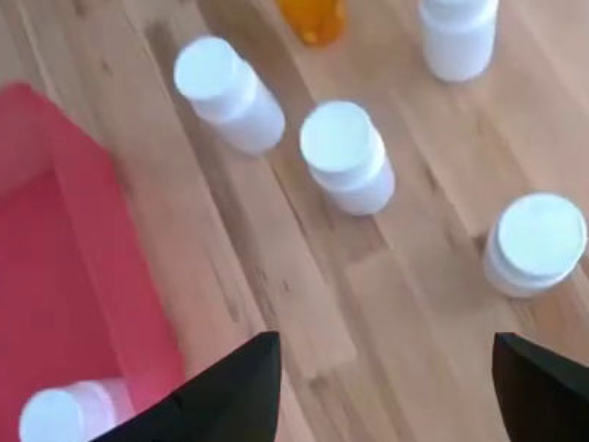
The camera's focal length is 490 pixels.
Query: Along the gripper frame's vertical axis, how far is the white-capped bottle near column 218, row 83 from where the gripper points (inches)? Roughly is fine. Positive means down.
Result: -2
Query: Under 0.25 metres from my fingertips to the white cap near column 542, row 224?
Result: yes
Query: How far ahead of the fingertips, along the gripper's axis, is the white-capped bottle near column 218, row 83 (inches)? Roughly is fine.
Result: 7
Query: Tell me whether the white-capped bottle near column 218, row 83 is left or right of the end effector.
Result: left
